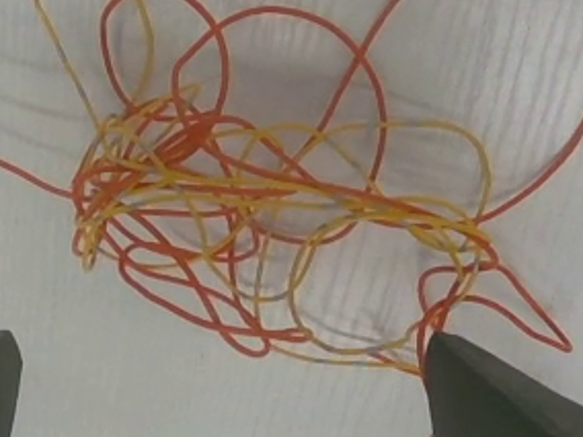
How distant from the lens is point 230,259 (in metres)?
0.275

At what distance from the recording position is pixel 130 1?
10.17 inches

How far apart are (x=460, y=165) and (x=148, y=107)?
0.102 meters

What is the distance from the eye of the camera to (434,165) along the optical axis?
0.869 feet

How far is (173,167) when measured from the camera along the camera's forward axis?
267mm

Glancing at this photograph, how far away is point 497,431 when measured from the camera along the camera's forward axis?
4.51 inches

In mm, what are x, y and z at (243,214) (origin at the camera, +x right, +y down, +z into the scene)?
(-15, -2, 268)

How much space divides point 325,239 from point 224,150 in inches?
1.74

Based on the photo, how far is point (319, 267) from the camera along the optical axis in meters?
0.275

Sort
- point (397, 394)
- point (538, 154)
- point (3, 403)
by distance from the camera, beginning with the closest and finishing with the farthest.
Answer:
point (3, 403)
point (538, 154)
point (397, 394)

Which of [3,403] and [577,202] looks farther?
[577,202]

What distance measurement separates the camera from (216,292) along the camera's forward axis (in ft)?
0.914

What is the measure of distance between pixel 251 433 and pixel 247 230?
0.250 feet

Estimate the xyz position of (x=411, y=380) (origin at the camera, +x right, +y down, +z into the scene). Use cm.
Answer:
(4.2, 5.6, 28.3)

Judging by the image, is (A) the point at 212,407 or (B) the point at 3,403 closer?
(B) the point at 3,403

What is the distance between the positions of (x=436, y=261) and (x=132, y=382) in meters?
0.116

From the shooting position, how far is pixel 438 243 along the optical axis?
0.869 ft

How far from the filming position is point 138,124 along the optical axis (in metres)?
0.267

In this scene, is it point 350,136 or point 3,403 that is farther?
point 350,136

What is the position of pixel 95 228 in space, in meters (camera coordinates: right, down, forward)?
(-0.066, 0.003, 0.270)

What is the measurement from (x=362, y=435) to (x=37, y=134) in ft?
0.506

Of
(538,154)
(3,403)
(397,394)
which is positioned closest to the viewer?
(3,403)

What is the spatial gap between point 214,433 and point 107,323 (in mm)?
56
